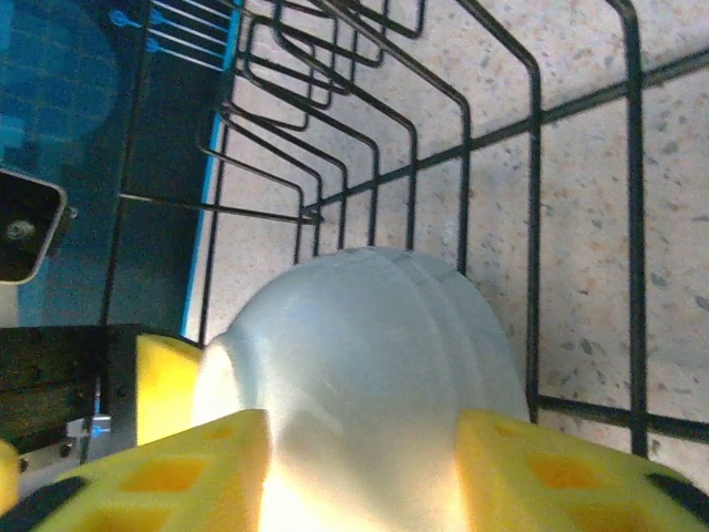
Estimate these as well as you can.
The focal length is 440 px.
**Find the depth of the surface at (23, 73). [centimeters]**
around 51.4 cm

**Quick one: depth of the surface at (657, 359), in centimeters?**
around 10.7 cm

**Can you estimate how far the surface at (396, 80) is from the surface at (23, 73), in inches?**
around 20.8 in

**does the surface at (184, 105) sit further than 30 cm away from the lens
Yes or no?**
yes

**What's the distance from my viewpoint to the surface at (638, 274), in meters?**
around 0.112 m

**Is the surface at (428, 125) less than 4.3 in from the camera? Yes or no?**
no

